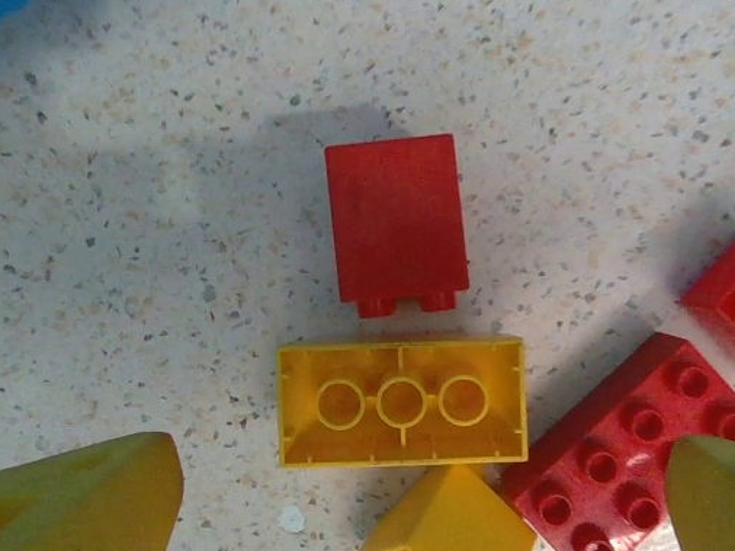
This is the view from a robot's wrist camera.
Would pushing the studded red brick at (x=629, y=455) toward the small yellow brick at (x=448, y=543) send it rightward in this image?
no
Camera's view: is rightward or leftward the way to push the small yellow brick at (x=448, y=543) so it ends up touching the studded red brick at (x=629, y=455)?
rightward
